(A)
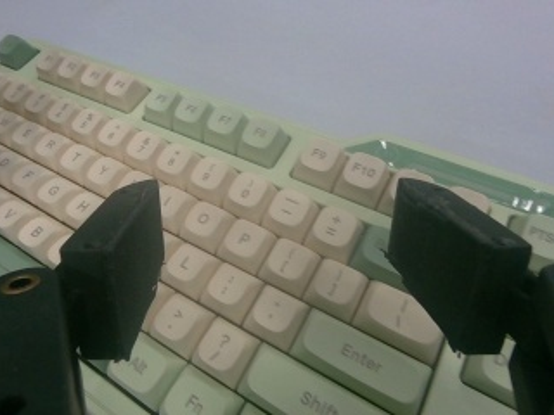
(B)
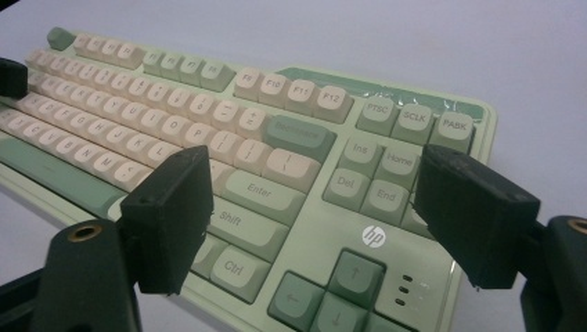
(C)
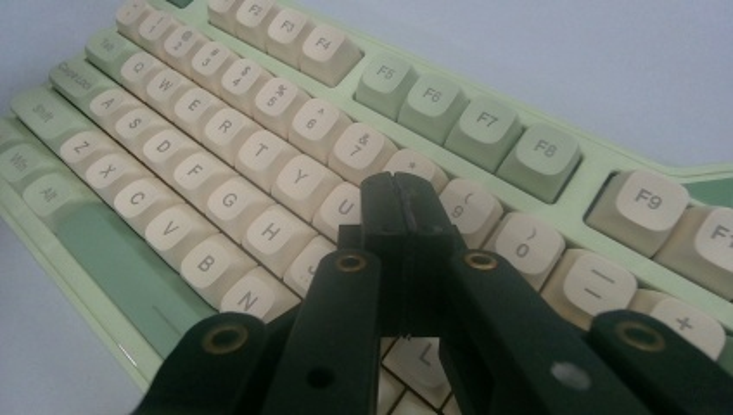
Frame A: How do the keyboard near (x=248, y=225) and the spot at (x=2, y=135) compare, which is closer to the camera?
the keyboard near (x=248, y=225)

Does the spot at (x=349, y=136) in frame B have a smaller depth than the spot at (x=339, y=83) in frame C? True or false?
false

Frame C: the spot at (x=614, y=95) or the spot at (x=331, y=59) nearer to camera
the spot at (x=331, y=59)

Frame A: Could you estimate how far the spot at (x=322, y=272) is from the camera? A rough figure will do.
5 inches

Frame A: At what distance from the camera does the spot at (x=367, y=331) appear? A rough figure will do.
5 inches

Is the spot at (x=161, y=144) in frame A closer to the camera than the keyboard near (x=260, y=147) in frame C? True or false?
false

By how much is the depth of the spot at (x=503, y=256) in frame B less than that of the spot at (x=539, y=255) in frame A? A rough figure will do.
2 inches

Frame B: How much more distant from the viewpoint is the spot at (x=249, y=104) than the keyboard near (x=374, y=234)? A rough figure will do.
2 inches

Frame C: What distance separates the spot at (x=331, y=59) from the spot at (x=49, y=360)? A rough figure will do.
6 inches

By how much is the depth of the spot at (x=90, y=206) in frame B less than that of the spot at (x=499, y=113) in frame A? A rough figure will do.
2 inches

